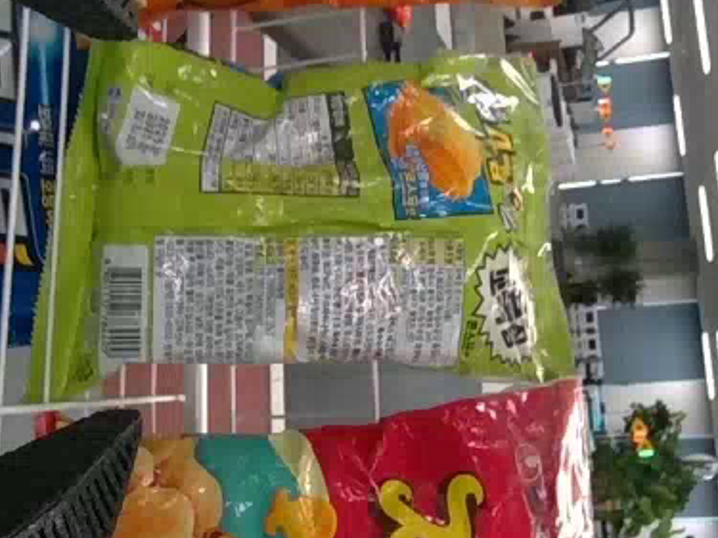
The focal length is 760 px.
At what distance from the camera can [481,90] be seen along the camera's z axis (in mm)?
342

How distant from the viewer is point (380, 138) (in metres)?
0.33

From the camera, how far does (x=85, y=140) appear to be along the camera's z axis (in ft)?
1.07

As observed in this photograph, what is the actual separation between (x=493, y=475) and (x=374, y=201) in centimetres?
12.4

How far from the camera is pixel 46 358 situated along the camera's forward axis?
31.8 centimetres

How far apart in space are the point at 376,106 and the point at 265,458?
6.14 inches

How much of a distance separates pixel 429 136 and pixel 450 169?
0.02 metres

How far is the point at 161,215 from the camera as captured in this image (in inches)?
12.67

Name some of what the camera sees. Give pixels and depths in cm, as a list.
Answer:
- green bag (297, 217): 32.3 cm

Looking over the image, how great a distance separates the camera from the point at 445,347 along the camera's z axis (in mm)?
320

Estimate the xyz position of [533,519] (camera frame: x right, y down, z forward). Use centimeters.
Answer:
(7.0, 10.1, 30.4)

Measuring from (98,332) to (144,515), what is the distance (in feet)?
0.25

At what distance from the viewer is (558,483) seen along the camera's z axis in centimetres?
31.4

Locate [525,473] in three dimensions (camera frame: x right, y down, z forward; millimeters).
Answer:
(69, 84, 310)

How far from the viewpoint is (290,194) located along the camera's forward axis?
1.066ft
